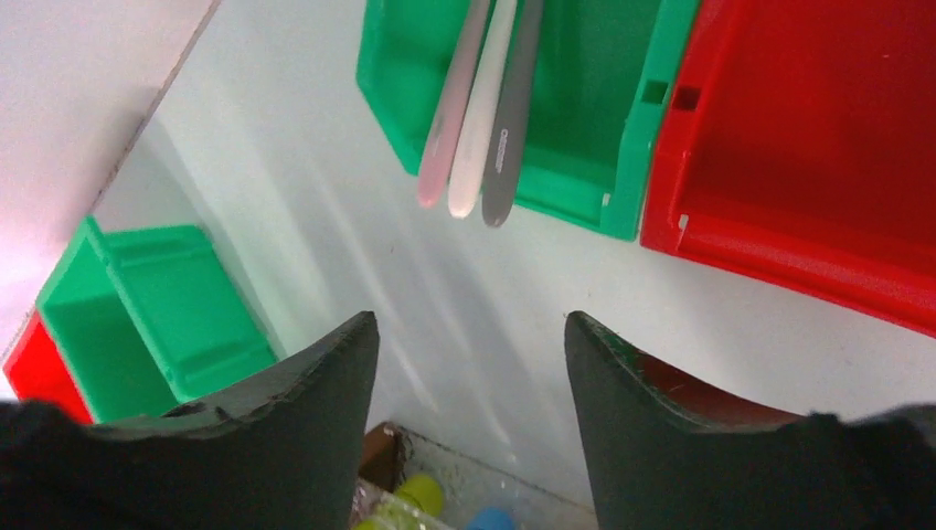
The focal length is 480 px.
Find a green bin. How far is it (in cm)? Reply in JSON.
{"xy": [153, 331], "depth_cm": 30.5}
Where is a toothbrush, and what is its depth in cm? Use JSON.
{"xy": [456, 88], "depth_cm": 21.2}
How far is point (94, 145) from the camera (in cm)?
40.0
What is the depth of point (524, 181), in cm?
21.4
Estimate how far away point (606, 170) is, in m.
0.201
